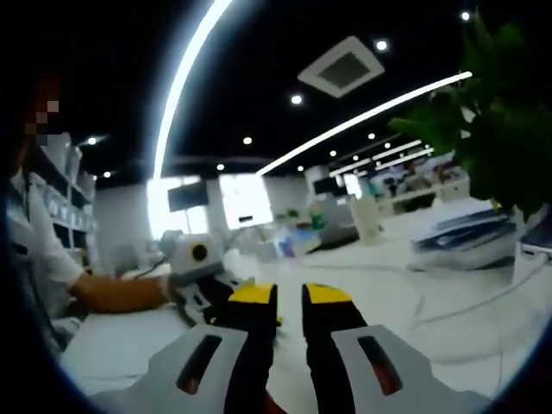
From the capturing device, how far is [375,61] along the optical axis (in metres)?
1.741

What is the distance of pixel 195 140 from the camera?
335.1cm

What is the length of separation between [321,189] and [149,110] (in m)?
3.871

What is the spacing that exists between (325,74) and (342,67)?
0.263 m

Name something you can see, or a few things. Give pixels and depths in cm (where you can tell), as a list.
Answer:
- white cylinder [366,216]: 45.3 cm
- leafy green plant [504,129]
- thin cable [447,316]

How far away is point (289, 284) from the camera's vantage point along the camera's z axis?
328 mm

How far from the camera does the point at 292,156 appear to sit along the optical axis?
5024 millimetres

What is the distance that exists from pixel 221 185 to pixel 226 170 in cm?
51.1

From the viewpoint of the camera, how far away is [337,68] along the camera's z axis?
6.194ft

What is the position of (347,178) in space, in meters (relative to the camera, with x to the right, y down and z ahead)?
(1.772, -0.680, 5.201)

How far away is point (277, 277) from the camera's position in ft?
1.280

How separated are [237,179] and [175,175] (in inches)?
72.33

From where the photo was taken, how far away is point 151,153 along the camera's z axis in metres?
3.084

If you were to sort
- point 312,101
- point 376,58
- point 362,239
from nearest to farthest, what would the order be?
point 362,239, point 376,58, point 312,101

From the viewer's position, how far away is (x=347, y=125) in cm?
375.8

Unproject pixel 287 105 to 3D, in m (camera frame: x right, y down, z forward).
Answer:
(0.010, -1.743, 3.035)

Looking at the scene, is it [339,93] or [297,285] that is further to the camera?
[339,93]

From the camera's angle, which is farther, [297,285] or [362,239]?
[362,239]
